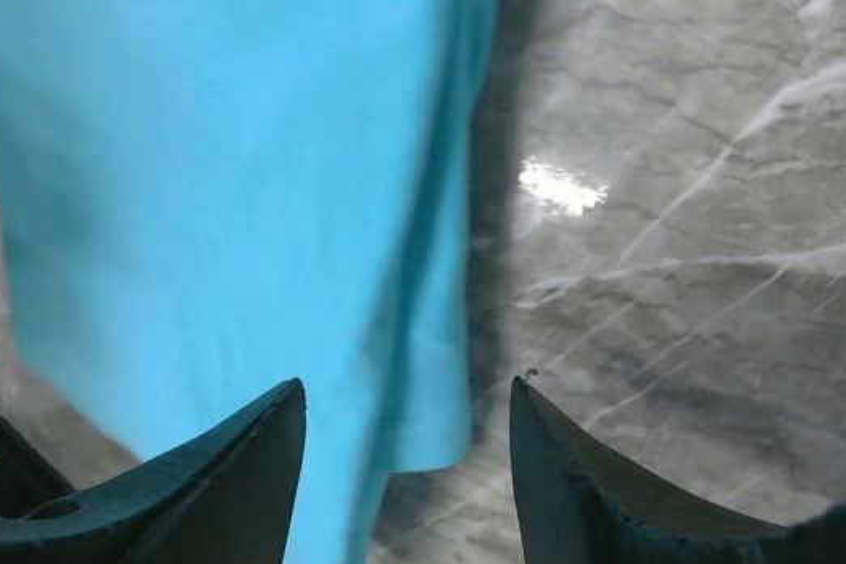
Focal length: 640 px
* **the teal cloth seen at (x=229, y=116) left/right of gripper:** Left
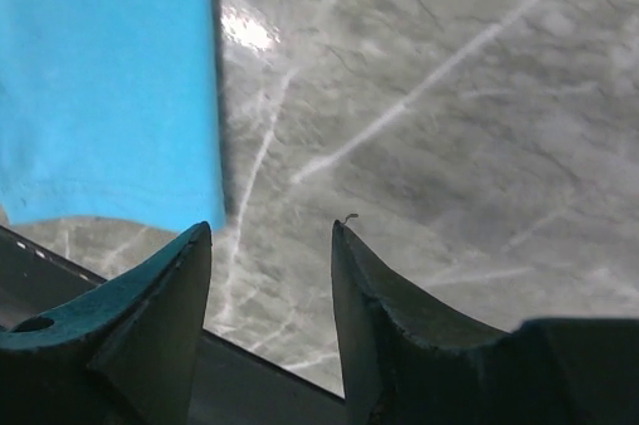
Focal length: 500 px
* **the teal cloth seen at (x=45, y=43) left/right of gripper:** Left
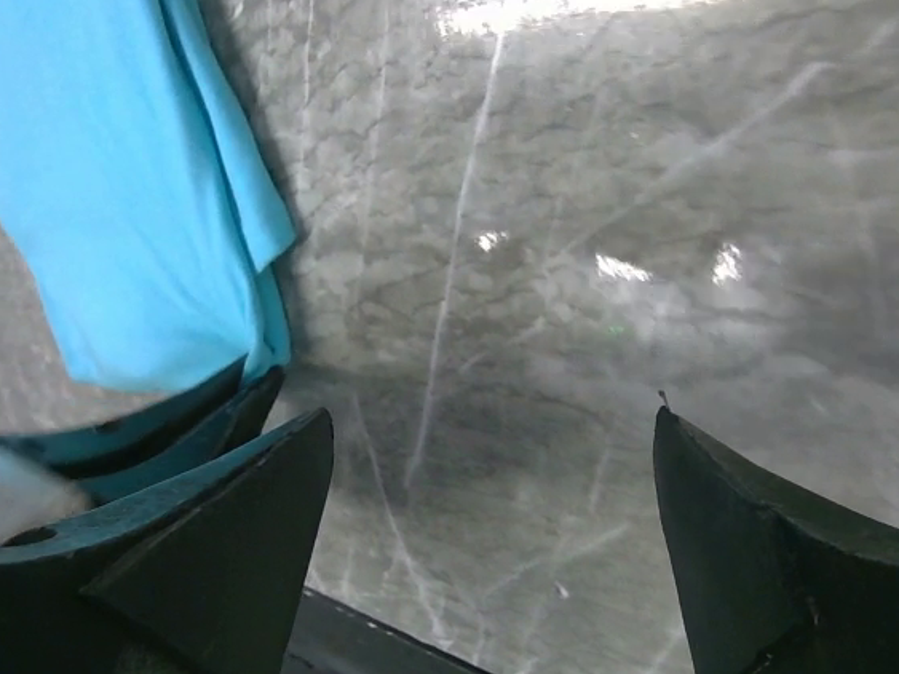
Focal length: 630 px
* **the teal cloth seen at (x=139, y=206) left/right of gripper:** Left
